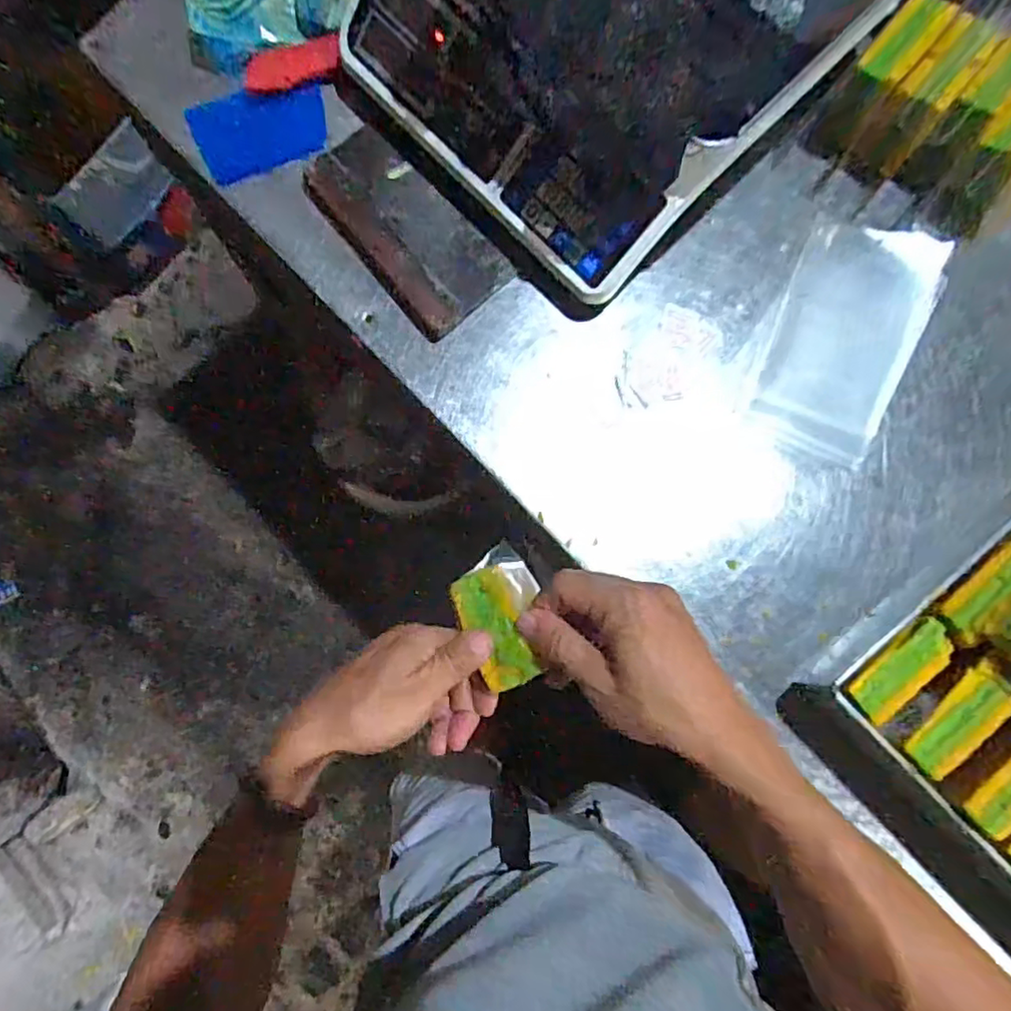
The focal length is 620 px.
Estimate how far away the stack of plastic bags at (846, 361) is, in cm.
52.0
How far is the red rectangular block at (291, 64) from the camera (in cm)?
56.4
